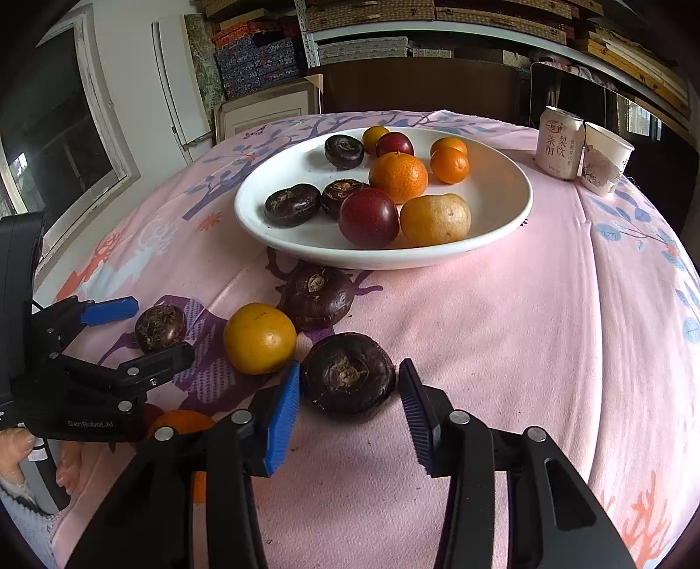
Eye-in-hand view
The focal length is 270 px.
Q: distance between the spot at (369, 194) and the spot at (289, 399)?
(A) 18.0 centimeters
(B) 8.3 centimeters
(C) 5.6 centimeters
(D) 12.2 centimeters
D
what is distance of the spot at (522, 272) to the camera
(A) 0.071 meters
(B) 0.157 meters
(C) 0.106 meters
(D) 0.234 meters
B
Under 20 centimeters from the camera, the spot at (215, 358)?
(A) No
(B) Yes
B
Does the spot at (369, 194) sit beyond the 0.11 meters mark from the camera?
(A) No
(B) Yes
B
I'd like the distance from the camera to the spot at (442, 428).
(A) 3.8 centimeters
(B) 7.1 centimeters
B
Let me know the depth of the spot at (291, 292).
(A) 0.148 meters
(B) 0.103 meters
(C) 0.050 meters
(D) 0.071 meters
A
